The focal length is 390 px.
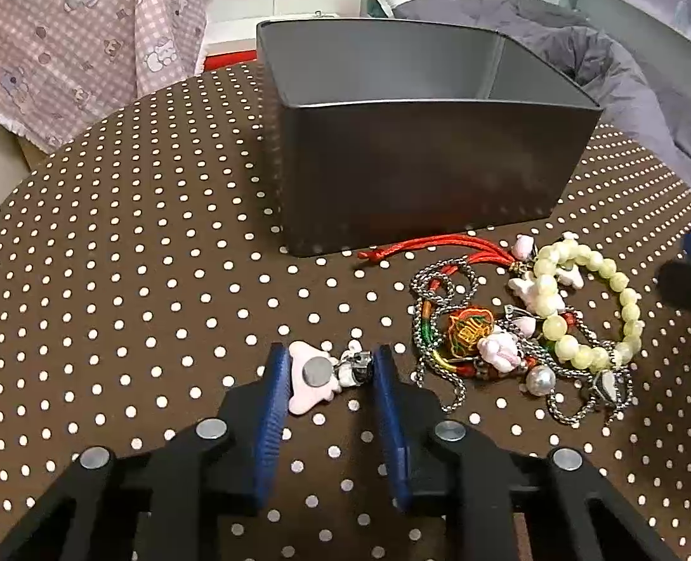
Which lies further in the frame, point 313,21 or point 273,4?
point 273,4

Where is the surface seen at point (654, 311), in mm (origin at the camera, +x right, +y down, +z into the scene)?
(160, 18, 156)

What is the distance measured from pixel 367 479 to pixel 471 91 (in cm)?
21.9

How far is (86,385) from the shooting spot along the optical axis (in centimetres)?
11.3

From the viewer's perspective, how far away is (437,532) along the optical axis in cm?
9.8

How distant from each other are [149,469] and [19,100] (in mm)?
1019

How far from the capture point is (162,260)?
0.149 meters

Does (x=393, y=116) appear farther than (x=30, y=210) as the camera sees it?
No

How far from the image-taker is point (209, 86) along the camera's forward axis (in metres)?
0.241

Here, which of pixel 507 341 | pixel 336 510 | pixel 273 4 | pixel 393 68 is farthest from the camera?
pixel 273 4

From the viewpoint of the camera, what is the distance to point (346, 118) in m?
0.111

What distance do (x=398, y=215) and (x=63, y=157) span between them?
0.659ft

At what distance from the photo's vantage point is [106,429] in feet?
0.344

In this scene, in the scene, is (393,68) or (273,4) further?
(273,4)

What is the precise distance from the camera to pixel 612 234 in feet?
0.612

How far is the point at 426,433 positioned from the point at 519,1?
1.687m

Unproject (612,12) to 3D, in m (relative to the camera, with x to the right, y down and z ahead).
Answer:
(1.339, -1.288, 1.240)

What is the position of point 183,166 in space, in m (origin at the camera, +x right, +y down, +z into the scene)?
(-0.084, -0.059, 0.185)

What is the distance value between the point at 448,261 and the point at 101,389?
0.471ft

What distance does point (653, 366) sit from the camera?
136 millimetres

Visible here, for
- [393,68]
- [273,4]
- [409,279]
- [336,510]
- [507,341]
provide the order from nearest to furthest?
[336,510], [507,341], [409,279], [393,68], [273,4]

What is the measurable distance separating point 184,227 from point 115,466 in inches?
4.63

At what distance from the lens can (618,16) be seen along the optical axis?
1.218m
